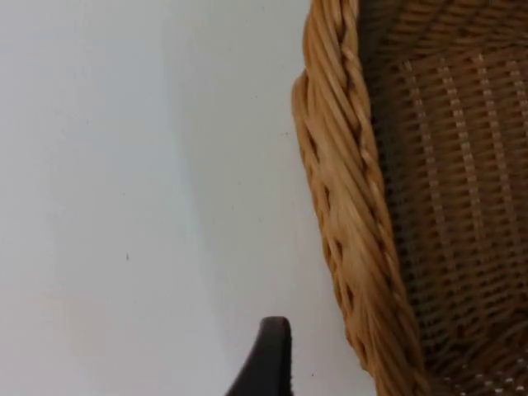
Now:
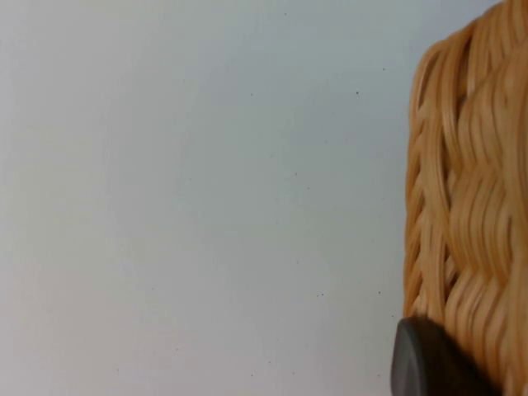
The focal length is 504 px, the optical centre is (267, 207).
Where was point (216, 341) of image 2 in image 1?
[170, 184]
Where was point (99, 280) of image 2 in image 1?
[22, 115]
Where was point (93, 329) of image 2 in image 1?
[22, 171]
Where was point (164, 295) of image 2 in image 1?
[103, 133]
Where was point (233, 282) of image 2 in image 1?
[183, 119]
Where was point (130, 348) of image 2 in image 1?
[69, 192]
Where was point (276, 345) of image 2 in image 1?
[238, 187]
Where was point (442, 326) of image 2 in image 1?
on the gripper
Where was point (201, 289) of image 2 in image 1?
[147, 126]
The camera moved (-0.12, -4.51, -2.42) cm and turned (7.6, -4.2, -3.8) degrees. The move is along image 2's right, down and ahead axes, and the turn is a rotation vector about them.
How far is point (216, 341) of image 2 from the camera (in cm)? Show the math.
Match in image 1: (170, 184)
Lens distortion: small
With the camera's turn undone = (170, 184) rotated by (-7.6, 4.2, 3.8) degrees = (207, 246)
Shift in y = 246 - 341 = -95 px
Pixels from centre = 246 - 207 = 39 px
Depth = (focal length × move down - pixels from centre × move ahead) / shift = (504 × (-4.51) - 39 × (-2.42)) / (-95) = (-2273.04 - (-94.38)) / (-95) = -2178.66 / (-95) = 22.9 cm
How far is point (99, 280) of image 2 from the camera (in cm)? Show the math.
Match in image 1: (22, 115)
Lens distortion: small
With the camera's turn undone = (22, 115) rotated by (-7.6, 4.2, 3.8) degrees = (74, 171)
Shift in y = 171 - 280 = -109 px
Pixels from centre = 171 - 207 = -36 px
Depth = (focal length × move down - pixels from centre × move ahead) / shift = (504 × (-4.51) - (-36) × (-2.42)) / (-109) = (-2273.04 - 87.12) / (-109) = -2360.16 / (-109) = 21.7 cm
